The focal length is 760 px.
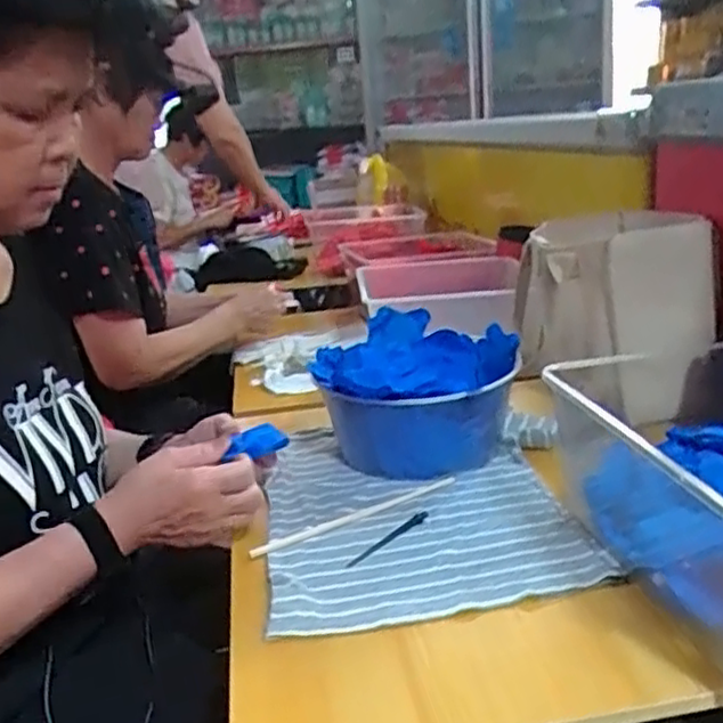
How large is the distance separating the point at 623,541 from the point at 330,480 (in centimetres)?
33.1

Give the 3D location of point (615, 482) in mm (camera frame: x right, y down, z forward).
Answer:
(224, 107, 671)

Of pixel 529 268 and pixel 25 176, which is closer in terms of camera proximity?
pixel 25 176

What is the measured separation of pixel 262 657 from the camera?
1.894ft

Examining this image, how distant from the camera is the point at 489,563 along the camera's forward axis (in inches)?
26.19

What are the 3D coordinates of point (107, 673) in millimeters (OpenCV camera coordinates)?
(-227, 280, 682)

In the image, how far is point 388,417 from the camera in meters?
0.840

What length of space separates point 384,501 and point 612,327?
1.526ft

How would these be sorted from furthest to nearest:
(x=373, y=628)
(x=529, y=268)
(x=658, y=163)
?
(x=658, y=163) > (x=529, y=268) > (x=373, y=628)

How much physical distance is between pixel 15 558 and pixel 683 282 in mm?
859

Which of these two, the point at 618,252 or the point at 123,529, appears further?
the point at 618,252

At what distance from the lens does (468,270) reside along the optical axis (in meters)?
1.784

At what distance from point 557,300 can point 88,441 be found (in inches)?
25.00

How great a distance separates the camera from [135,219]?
2481 mm

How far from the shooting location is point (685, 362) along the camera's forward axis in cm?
102.9

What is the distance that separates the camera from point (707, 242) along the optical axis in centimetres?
102.2

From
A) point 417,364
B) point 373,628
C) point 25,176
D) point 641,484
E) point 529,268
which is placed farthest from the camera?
point 529,268

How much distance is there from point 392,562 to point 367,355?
41.3 cm

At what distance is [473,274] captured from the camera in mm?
1783

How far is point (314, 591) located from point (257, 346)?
1136mm

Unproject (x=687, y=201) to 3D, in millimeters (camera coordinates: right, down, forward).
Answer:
(631, -310, 1474)

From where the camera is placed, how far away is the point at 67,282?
4.813ft
